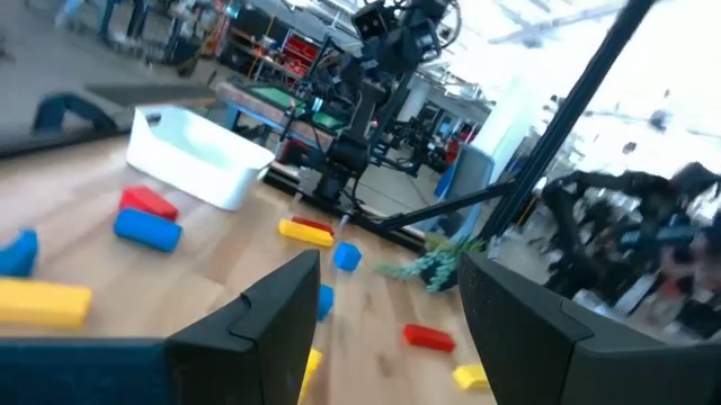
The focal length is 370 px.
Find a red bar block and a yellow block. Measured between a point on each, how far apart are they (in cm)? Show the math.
Red bar block: at (299, 219), depth ≈ 63.4 cm
Yellow block: at (38, 303), depth ≈ 26.0 cm
Gap in the image plane ≈ 13.1 cm
Depth gap = 63.4 - 26.0 = 37.4 cm
Straight-line distance = sqrt(gap in the image plane^2 + depth gap^2) = sqrt(13.1^2 + 37.4^2) = 39.6 cm
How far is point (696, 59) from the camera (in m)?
3.26
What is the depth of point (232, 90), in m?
1.76
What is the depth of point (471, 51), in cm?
419.7
